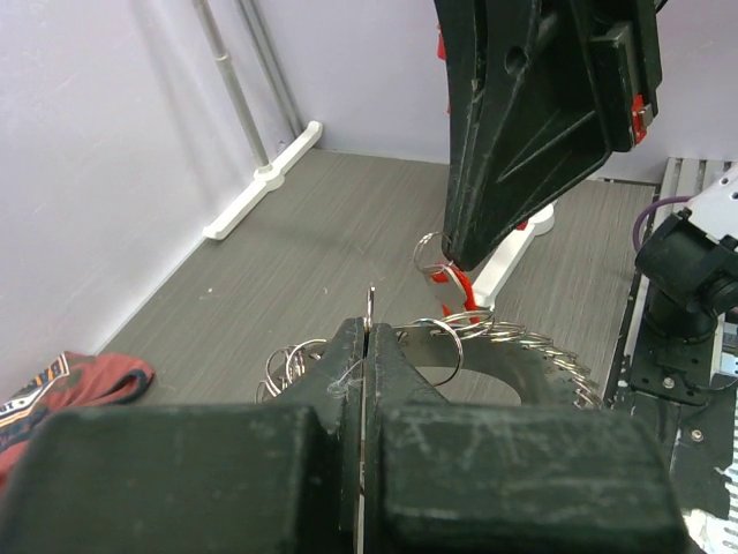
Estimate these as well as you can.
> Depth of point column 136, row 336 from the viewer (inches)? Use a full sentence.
Point column 136, row 336 is at a depth of 28.4 inches.
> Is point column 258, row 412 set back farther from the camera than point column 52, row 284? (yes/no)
No.
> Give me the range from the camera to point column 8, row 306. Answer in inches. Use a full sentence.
The distance from the camera to point column 8, row 306 is 24.6 inches.
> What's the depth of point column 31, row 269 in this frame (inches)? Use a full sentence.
Measured from the camera, point column 31, row 269 is 25.1 inches away.
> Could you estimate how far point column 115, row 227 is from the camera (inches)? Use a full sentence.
Point column 115, row 227 is at a depth of 28.7 inches.
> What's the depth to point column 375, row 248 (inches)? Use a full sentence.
The camera sees point column 375, row 248 at a depth of 28.3 inches.
